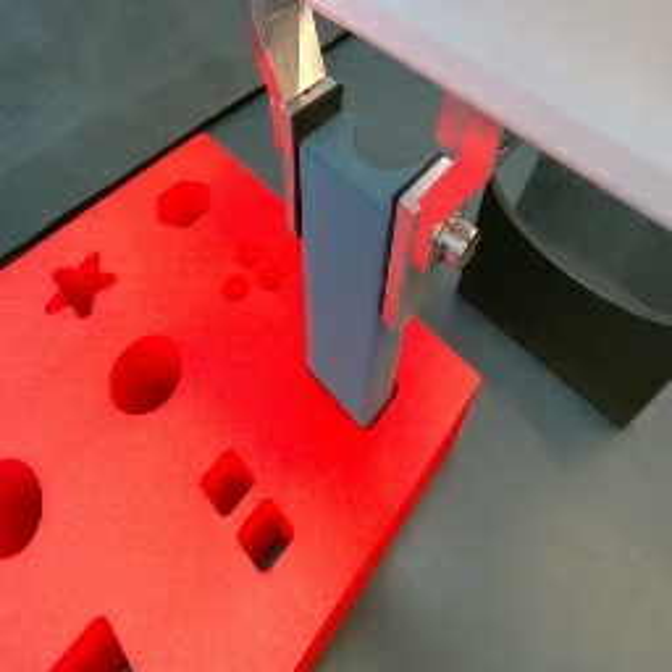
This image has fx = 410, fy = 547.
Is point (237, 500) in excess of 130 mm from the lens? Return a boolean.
True
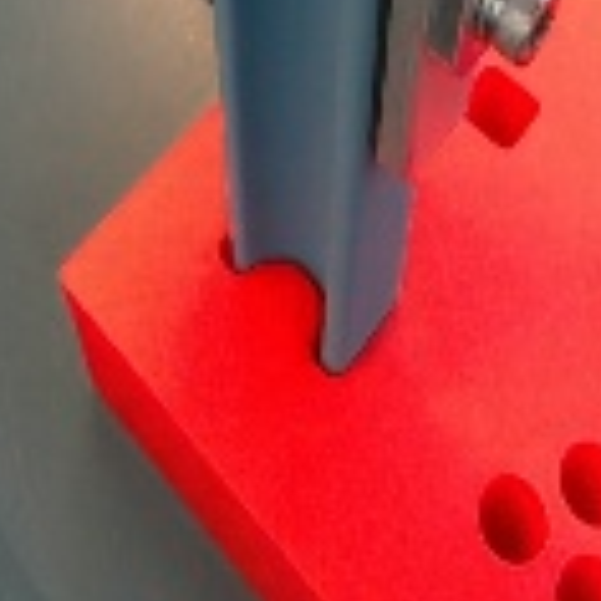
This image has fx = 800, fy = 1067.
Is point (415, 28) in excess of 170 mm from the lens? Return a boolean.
False
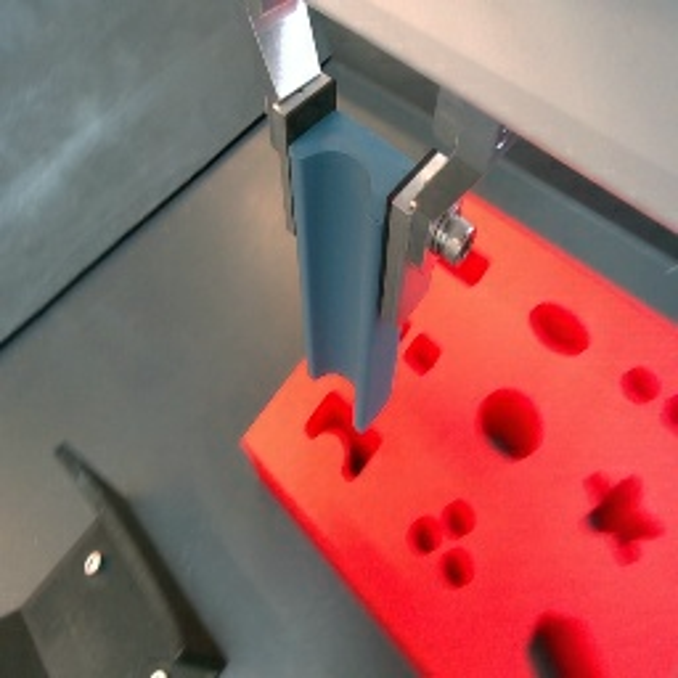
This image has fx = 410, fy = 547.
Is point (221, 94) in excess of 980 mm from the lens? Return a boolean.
False
